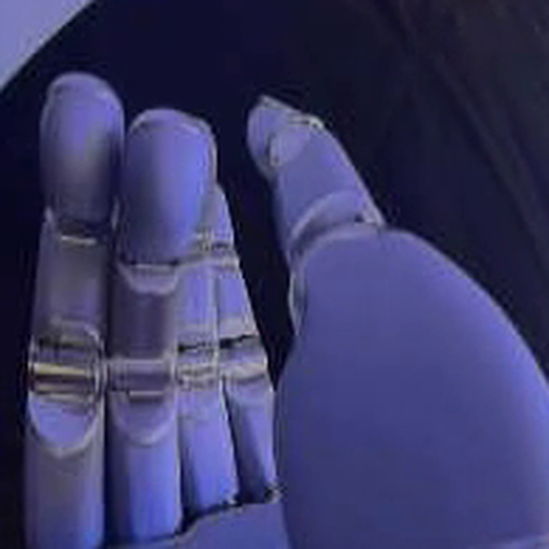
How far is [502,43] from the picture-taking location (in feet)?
3.674

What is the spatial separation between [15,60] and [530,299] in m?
1.309

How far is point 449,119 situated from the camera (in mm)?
892

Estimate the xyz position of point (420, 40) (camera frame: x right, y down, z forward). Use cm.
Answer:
(36.7, -48.0, 86.0)

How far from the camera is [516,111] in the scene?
111.5 cm

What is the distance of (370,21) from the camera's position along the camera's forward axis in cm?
75.9

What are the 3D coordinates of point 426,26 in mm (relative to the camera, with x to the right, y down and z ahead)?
(395, -529, 880)

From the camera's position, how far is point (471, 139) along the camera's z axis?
0.941 m

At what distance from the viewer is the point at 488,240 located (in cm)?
94.3

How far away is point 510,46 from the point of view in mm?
1156

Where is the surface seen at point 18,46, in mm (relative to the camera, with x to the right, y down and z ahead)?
(-142, -100, 170)

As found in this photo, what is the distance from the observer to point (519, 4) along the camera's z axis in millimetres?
1264

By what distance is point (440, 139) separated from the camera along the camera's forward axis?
2.847 ft
